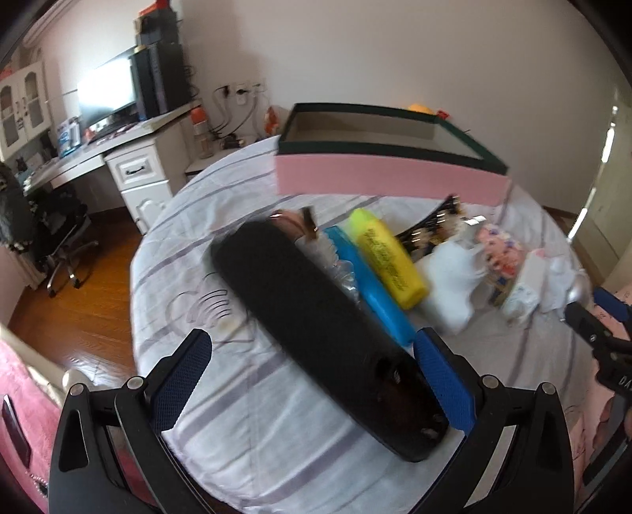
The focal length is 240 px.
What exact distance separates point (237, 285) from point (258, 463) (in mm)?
94

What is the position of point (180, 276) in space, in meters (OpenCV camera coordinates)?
(-0.100, 0.013, 0.169)

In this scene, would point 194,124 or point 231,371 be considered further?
point 194,124

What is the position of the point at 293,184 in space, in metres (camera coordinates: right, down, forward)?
(-0.017, -0.075, 0.233)

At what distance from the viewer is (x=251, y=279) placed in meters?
0.119

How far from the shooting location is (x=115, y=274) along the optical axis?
1.107m

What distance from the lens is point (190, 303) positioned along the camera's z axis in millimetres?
153

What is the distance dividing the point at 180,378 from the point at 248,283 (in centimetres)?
5.8

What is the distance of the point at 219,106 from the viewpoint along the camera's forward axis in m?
1.067

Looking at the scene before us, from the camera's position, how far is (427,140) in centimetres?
38.4

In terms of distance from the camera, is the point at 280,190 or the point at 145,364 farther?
the point at 280,190

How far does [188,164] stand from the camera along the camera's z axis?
1.006 metres

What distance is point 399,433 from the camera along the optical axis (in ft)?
0.263

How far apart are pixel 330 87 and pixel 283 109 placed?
0.278 metres

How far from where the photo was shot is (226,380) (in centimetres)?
11.8

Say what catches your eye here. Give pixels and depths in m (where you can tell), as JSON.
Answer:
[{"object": "monitor", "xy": [106, 95]}, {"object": "long black case", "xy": [316, 316], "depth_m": 0.106}, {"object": "office chair", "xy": [59, 237]}, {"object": "blue marker-shaped case", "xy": [371, 289], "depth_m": 0.137}]

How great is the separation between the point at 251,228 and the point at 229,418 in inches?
4.12

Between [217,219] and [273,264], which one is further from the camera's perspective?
[217,219]
